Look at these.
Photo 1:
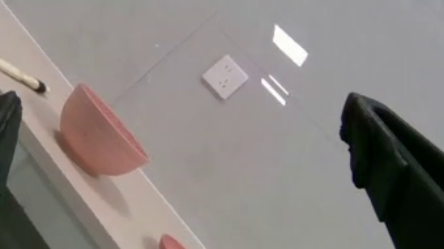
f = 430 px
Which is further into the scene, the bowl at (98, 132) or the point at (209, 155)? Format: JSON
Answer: {"result": "point at (209, 155)"}
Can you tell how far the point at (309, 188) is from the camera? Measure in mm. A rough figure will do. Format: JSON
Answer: {"result_mm": 1042}
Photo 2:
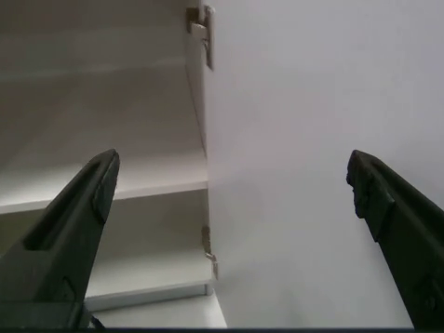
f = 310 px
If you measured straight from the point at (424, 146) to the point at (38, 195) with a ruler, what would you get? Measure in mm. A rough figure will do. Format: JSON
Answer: {"result_mm": 502}
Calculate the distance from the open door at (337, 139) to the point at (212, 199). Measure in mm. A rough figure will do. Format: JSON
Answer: {"result_mm": 337}
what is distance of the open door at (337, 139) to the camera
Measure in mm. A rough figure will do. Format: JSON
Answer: {"result_mm": 156}
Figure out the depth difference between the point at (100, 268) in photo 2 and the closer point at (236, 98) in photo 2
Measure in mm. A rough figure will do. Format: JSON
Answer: {"result_mm": 375}
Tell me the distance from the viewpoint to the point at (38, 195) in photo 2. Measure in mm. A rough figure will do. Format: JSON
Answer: {"result_mm": 461}
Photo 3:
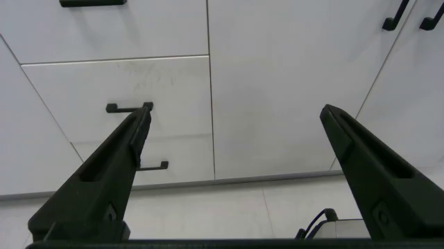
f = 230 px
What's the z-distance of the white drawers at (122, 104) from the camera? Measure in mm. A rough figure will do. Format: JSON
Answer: {"result_mm": 525}
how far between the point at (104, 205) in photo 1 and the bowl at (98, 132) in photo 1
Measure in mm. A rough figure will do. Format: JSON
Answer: {"result_mm": 91}
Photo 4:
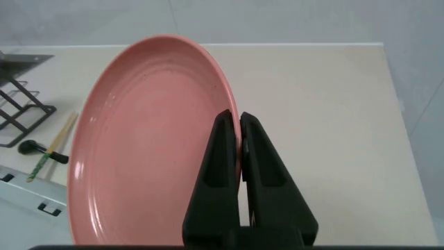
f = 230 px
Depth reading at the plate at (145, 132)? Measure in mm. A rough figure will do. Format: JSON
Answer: {"result_mm": 169}
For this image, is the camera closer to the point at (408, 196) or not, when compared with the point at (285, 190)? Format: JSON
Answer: {"result": false}
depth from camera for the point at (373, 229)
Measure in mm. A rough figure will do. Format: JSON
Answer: {"result_mm": 290}
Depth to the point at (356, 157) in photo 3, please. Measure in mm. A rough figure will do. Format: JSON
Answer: {"result_mm": 98}
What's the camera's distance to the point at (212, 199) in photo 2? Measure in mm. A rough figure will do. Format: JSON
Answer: {"result_mm": 478}
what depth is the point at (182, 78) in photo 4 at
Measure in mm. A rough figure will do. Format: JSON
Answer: {"result_mm": 154}
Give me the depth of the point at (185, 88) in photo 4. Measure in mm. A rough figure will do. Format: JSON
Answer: {"result_mm": 153}
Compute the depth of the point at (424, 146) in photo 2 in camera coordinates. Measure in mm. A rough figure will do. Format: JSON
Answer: {"result_mm": 111}
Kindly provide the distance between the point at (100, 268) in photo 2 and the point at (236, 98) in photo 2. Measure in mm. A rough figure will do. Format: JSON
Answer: {"result_mm": 544}
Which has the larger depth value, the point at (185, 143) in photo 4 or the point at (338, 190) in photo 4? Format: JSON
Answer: {"result": "point at (338, 190) in photo 4"}
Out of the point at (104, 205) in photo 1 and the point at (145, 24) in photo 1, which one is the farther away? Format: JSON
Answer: {"result": "point at (145, 24) in photo 1"}
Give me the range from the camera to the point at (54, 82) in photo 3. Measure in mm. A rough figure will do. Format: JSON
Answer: {"result_mm": 481}
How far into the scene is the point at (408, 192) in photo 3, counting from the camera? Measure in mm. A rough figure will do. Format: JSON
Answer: {"result_mm": 74}
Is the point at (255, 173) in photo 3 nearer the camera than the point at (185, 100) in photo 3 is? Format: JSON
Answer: {"result": false}
